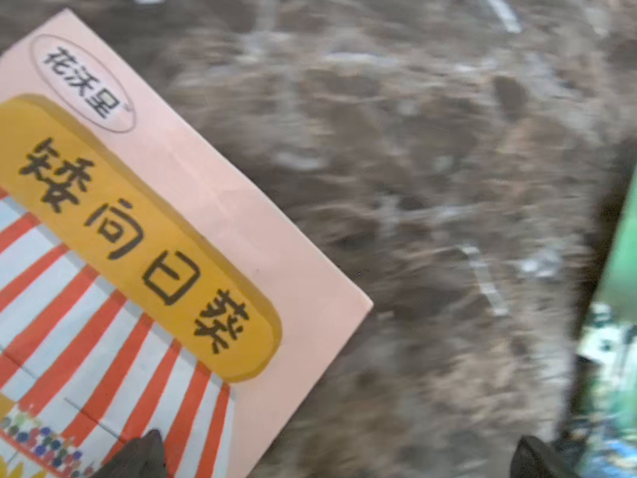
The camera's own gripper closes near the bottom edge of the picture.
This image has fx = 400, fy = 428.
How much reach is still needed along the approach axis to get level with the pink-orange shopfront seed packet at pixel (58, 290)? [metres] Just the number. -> 0.017
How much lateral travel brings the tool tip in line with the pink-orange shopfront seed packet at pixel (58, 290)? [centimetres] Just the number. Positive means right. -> -6.5
